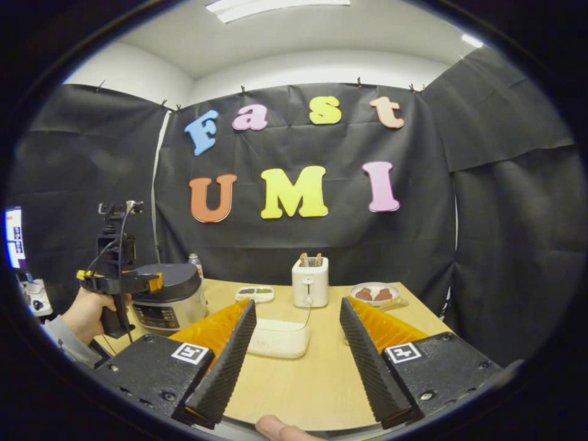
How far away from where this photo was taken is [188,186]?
1.091 meters

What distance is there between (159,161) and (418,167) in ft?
5.388

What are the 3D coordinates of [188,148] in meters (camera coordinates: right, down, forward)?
(-0.705, -0.553, 1.104)

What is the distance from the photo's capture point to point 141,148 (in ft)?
2.873

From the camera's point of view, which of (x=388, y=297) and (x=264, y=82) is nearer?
(x=388, y=297)

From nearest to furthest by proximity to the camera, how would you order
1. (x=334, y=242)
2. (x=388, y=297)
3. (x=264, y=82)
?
(x=388, y=297), (x=334, y=242), (x=264, y=82)

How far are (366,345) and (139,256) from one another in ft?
3.937

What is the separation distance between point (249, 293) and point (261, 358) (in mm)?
430

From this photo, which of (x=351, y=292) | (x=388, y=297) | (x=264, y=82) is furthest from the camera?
(x=264, y=82)

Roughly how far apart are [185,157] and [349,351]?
1.403 metres

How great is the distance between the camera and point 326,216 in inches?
39.35

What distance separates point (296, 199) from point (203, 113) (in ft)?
3.369

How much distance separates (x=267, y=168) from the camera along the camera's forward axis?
1074 mm

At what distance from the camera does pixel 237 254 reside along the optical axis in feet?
3.401

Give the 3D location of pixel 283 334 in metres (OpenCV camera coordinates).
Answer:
(-0.022, 0.285, 0.365)

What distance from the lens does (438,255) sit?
85.6 cm

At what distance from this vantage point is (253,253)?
3.375ft

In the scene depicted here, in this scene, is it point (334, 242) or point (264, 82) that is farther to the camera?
point (264, 82)

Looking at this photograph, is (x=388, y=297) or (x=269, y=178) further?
(x=269, y=178)

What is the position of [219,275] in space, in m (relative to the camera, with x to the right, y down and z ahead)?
(-0.430, 0.361, 1.036)

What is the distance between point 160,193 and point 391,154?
4.701 ft

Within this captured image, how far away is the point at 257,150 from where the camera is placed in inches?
42.50

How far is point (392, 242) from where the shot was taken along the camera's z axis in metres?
0.922
